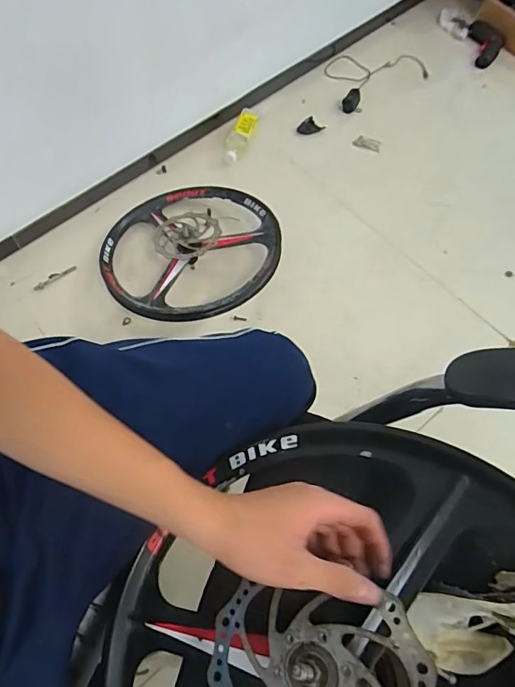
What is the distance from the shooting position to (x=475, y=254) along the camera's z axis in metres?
1.239

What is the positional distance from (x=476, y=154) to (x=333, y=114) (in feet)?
1.289

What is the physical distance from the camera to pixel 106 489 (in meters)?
0.308

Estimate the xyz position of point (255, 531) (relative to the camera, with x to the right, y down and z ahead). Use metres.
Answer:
(-0.005, 0.128, 0.308)

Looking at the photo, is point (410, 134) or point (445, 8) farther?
point (445, 8)

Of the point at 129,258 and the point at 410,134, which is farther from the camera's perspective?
the point at 410,134

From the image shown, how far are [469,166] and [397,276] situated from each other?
38.9 centimetres

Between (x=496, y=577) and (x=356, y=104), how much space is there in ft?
4.308

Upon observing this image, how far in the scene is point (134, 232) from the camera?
1160 millimetres

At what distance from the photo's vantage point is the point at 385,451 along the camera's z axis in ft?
1.449

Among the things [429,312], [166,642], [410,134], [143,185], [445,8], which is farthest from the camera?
[445,8]

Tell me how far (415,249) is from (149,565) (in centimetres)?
104.0

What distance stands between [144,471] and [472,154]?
4.443ft

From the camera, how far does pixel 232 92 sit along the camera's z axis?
5.132 ft

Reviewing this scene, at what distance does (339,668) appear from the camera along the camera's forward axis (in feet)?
1.036

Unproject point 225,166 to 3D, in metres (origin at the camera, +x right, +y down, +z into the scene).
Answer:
(-0.103, -0.474, 1.265)

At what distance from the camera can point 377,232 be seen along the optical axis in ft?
4.151

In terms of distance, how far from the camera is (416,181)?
131.6 cm

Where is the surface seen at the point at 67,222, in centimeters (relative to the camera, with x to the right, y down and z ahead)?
(-49.8, -31.1, 113.5)

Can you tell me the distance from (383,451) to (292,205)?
947 millimetres

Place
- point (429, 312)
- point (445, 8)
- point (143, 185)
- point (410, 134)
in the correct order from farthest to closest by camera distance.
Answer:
1. point (445, 8)
2. point (410, 134)
3. point (143, 185)
4. point (429, 312)

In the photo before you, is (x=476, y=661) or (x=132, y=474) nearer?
(x=132, y=474)

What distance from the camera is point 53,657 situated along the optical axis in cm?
37.1
